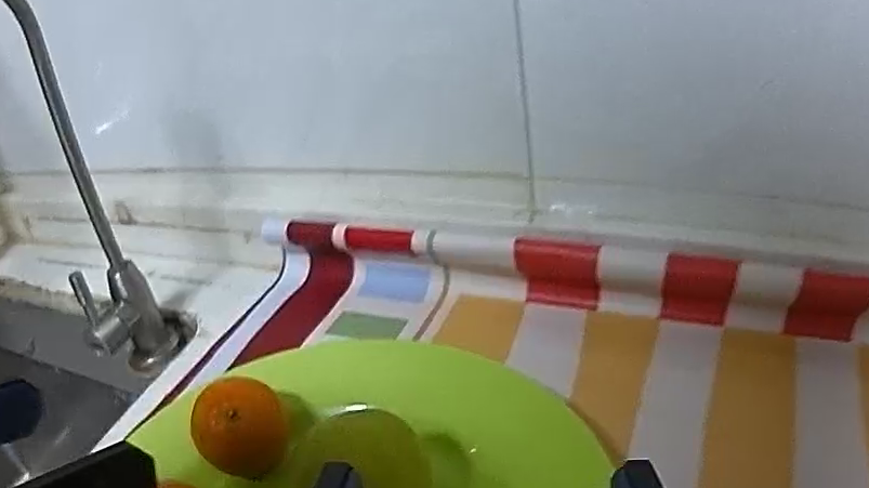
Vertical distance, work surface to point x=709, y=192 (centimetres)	6.1
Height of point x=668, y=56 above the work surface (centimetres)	12.7
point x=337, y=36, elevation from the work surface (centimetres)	14.0
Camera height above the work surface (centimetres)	20.8
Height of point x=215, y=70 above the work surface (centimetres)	12.7
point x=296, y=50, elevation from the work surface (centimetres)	13.4
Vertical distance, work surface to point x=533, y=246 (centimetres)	3.9
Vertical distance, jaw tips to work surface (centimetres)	10.3
